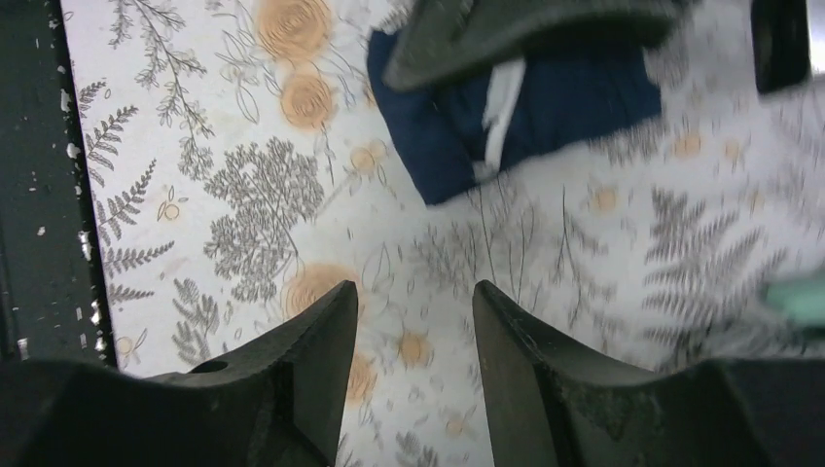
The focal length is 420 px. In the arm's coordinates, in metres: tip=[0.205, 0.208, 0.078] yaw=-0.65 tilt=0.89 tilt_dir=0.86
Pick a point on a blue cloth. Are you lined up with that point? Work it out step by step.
Blue cloth: at (589, 94)
Spot straight below the gripper: (405, 274)
Offset right in the image ~ 0.095 m
Offset up in the image ~ 0.093 m
Image right, in the arm's axes = (cos(yaw), sin(yaw)) = (cos(-0.65), sin(-0.65)) = (0.796, -0.605)
Image up, in the arm's axes = (-sin(yaw), cos(yaw)) = (0.605, 0.796)
Move = offset right * image right + offset up * image up = 0.095 * (0.796, -0.605) + 0.093 * (0.605, 0.796) = (0.132, 0.017) m
Goal = tip + move = (0.205, 0.208) + (0.132, 0.017) = (0.337, 0.225) m
Length of the move = sqrt(0.132**2 + 0.017**2) = 0.133 m
Lined up (within 0.02 m)? 0.133 >= 0.02, so no
